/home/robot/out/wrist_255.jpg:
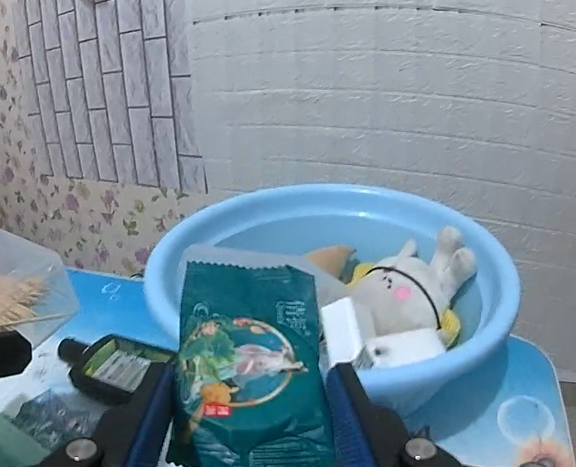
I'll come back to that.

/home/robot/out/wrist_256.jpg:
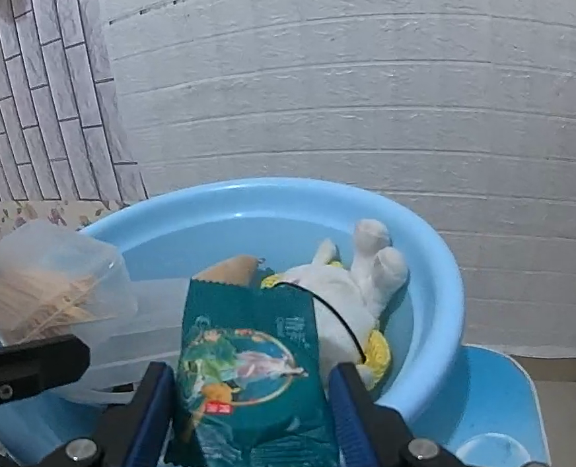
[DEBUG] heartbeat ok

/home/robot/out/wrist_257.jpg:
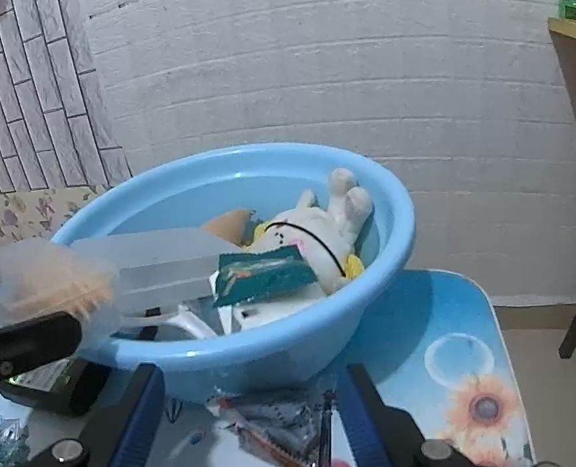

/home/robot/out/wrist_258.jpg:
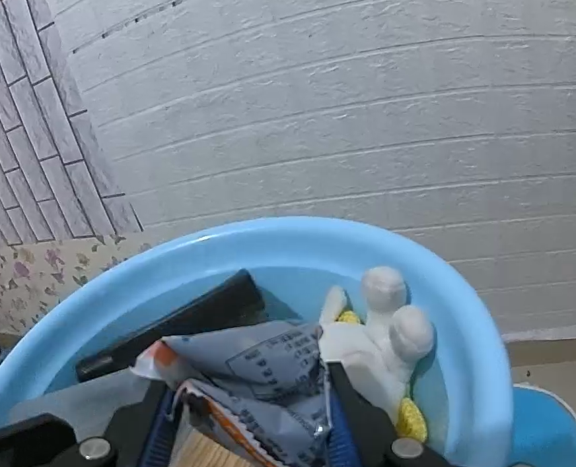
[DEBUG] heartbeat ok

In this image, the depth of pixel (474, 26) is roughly 48.0 centimetres.
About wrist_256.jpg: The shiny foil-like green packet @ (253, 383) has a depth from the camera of 11.5 centimetres.
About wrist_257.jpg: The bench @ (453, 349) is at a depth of 25.7 centimetres.
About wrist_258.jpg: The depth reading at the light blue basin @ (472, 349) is 13.4 centimetres.
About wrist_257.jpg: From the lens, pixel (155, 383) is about 10.3 centimetres away.
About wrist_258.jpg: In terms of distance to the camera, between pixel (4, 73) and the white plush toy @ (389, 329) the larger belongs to pixel (4, 73).
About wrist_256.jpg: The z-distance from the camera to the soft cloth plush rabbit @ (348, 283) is 22.9 centimetres.
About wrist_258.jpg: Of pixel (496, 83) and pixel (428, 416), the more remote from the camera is pixel (496, 83).
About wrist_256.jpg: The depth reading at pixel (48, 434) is 12.5 centimetres.
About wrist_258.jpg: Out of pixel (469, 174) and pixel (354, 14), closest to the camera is pixel (354, 14).
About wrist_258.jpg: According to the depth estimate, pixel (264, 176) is 69.3 centimetres from the camera.
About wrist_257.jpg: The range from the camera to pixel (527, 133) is 66.1 centimetres.
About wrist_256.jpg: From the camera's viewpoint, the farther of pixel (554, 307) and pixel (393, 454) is pixel (554, 307).
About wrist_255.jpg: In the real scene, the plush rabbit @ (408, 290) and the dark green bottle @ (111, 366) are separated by 22.8 centimetres, point to point.
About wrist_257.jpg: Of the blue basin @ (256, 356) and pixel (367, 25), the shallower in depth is the blue basin @ (256, 356).
